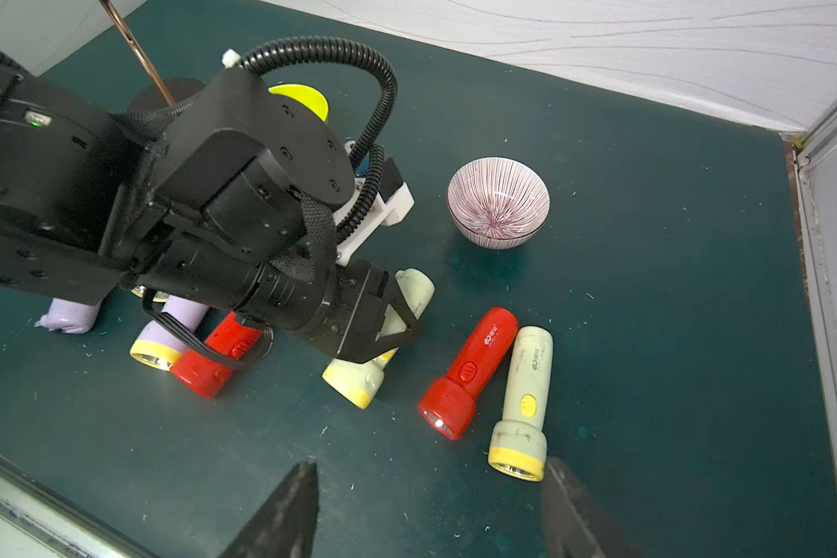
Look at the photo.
[request] sideways offset the red flashlight at (449, 401) vs gripper
(Unit: mm) A rough figure will do.
[reply] right 20
[request] how far ahead along the gripper direction is the red flashlight at (449, 401)
(Unit: mm) A rough figure will do.
[reply] 176
